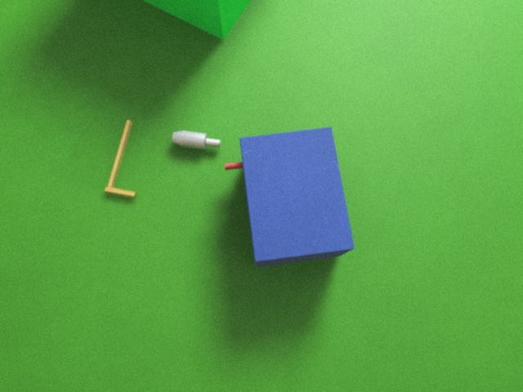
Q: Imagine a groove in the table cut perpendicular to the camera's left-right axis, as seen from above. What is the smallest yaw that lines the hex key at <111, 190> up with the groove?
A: 10 degrees
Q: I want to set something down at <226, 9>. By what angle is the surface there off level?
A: 90 degrees
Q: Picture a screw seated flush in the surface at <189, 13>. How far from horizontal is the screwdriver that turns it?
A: 0 degrees
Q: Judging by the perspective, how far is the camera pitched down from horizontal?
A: 75 degrees
